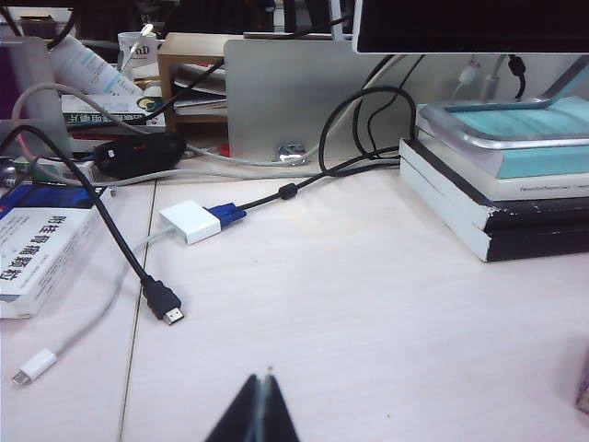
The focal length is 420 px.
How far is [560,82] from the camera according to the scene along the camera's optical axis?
20.78 inches

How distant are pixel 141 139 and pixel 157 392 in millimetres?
368

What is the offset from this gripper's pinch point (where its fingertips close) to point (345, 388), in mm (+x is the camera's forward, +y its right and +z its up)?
(190, 39, -75)

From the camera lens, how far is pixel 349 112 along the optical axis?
57.1cm

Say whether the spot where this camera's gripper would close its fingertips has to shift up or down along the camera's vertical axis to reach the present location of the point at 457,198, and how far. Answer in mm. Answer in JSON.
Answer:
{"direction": "up", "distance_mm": 63}

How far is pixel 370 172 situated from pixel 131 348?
394 mm

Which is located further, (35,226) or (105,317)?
(35,226)

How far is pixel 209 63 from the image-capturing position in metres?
0.594

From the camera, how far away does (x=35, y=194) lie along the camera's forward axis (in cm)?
45.3

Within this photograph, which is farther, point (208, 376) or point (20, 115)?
point (20, 115)

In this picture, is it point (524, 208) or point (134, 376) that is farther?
point (524, 208)

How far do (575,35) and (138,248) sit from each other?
0.495 metres

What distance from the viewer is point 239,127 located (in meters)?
0.582

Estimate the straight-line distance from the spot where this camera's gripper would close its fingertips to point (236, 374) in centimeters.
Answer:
20.9

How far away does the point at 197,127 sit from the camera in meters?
0.653

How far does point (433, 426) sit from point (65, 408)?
230mm

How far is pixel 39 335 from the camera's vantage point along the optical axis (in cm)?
31.1

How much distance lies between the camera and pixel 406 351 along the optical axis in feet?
1.032

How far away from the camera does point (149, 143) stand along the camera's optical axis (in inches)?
21.45

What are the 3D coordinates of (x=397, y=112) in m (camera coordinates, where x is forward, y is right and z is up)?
(0.591, 0.134, 0.154)

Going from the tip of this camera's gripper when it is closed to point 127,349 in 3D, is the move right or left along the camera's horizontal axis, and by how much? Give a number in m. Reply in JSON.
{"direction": "left", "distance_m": 0.118}

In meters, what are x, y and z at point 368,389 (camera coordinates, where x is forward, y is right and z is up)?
(0.285, 0.045, -0.113)

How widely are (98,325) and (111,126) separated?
33.8 cm

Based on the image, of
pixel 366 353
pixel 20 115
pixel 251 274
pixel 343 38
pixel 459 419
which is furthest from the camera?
pixel 343 38

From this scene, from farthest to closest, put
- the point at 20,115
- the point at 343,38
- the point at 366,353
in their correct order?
the point at 343,38 → the point at 20,115 → the point at 366,353

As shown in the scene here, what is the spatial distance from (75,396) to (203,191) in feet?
0.952

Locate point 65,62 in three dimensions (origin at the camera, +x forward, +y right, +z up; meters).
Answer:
(0.585, -0.330, 0.223)
